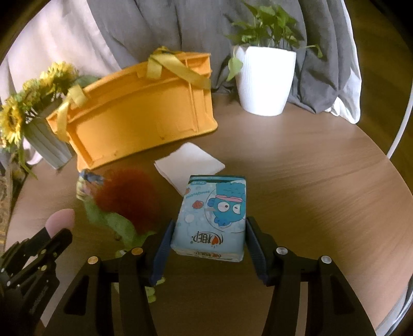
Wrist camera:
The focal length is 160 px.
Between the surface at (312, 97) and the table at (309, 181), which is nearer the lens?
The table at (309, 181).
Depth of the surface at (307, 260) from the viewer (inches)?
2.6in.
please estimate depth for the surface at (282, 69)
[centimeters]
22.2cm.
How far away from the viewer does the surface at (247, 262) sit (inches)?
5.4in.
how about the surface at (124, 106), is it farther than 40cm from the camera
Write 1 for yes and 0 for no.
0
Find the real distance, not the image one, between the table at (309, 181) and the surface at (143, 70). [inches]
10.7in.
